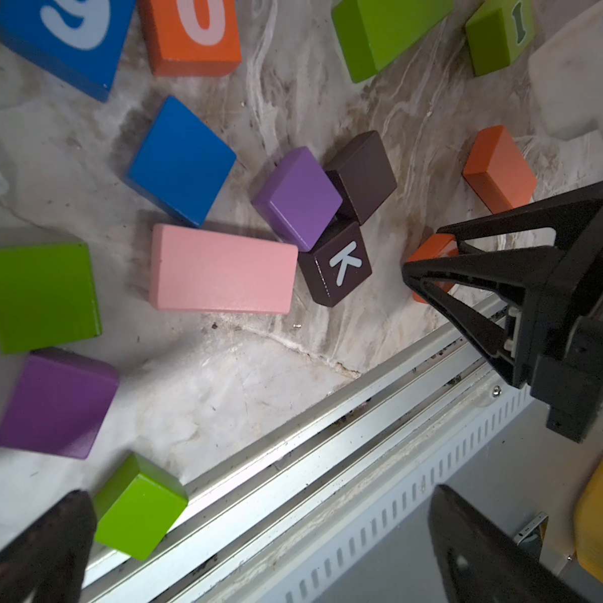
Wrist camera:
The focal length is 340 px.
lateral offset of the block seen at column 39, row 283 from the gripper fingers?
About 0.068 meters left, I think.

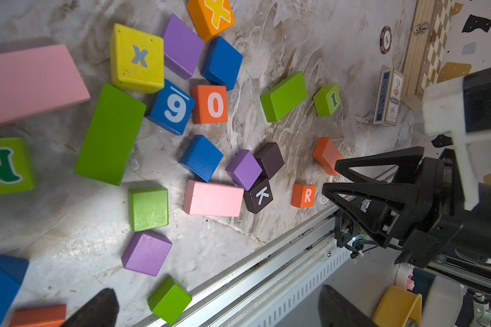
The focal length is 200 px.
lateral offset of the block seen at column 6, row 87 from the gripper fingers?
About 0.114 meters left, I think.

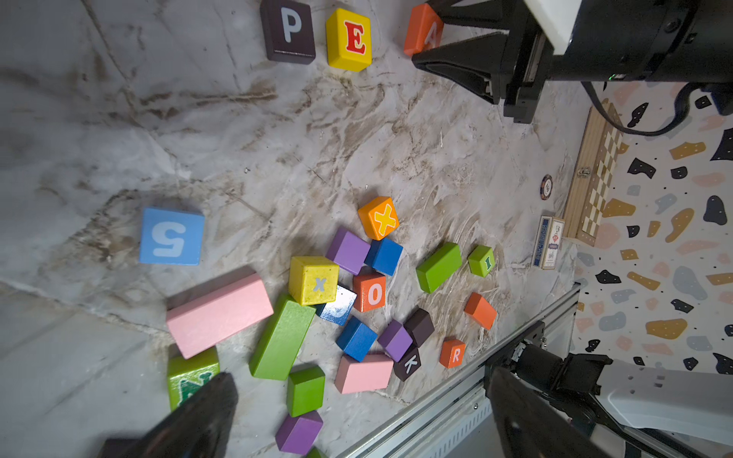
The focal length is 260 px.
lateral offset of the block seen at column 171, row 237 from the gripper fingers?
About 0.113 meters left, I think.

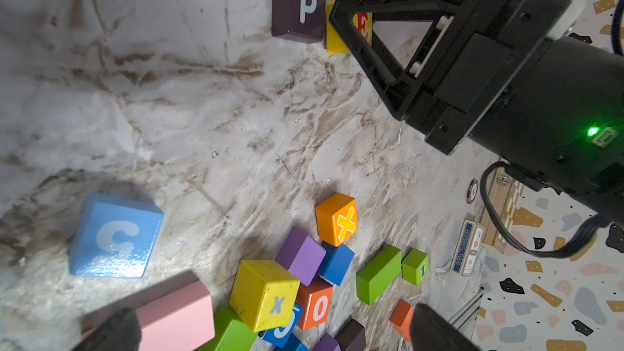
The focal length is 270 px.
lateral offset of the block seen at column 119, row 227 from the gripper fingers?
About 0.067 meters left, I think.

